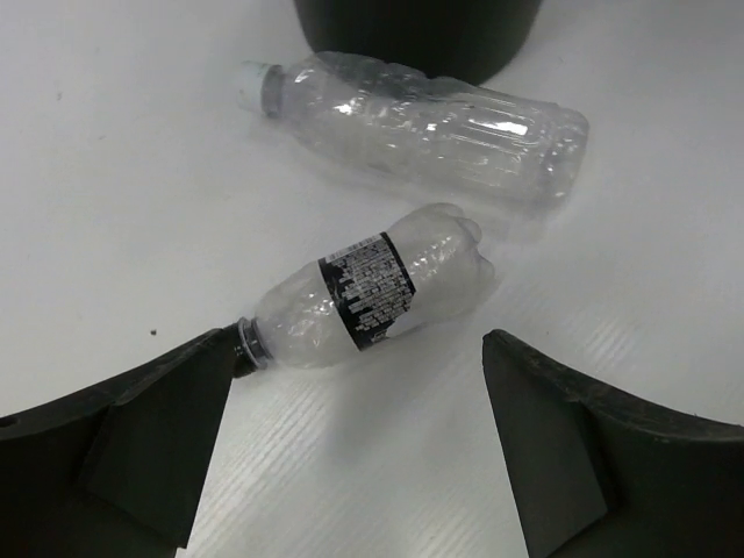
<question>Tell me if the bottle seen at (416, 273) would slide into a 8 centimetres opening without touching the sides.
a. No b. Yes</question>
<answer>b</answer>
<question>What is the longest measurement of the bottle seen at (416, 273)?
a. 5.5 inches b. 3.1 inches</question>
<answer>a</answer>
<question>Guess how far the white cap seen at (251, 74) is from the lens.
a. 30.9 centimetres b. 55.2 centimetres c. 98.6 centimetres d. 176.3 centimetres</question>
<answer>a</answer>
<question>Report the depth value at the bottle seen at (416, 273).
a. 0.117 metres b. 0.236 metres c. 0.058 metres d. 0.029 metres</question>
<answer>b</answer>
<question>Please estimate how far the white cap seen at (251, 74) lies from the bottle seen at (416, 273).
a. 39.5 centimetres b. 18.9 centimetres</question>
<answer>b</answer>
